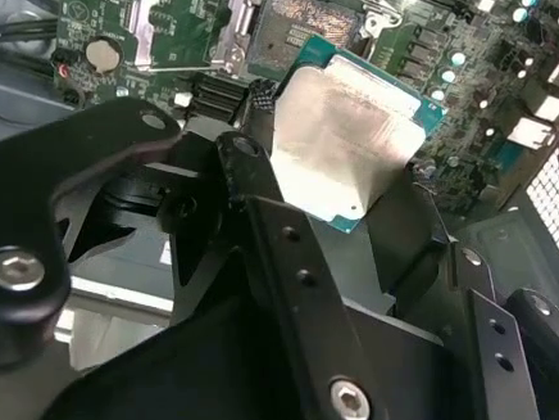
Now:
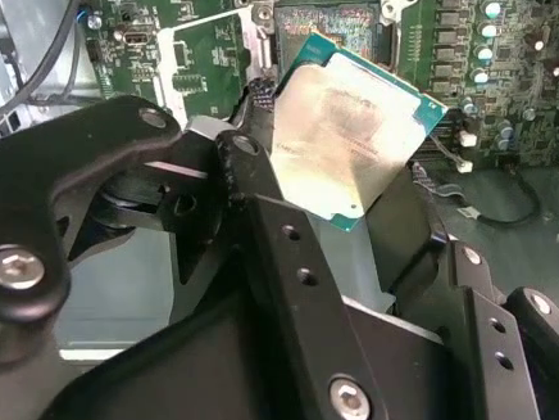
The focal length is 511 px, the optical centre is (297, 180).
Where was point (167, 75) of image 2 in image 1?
[146, 7]
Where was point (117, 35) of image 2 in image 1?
out of view
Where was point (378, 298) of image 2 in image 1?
hidden
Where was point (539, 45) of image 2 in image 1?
[483, 104]
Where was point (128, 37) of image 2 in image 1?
out of view
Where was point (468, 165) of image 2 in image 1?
hidden
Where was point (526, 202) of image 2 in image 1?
hidden
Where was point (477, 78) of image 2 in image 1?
hidden
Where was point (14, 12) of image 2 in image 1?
out of view
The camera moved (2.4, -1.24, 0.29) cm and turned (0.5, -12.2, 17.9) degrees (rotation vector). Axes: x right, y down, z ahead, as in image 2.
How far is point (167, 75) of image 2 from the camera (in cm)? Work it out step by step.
Same point in image 1: (146, 7)
Lens distortion: small
Corrected for the turn = (146, 7) rotated by (-0.5, 12.2, -17.9) degrees = (215, 56)
Disparity in x = 215 - 167 = 48 px
Pixels from centre = 215 - 297 = -82 px
Depth = (focal length × move right - pixels from centre × move ahead) / disparity = (511 × 2.4 - (-82) × 0.29) / 48 = (1226.4 - (-23.78)) / 48 = 1250.18 / 48 = 26.0 cm
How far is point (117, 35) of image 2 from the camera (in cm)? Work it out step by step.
Same point in image 1: out of view, so can't triangulate
Estimated depth ≈ 28.8 cm
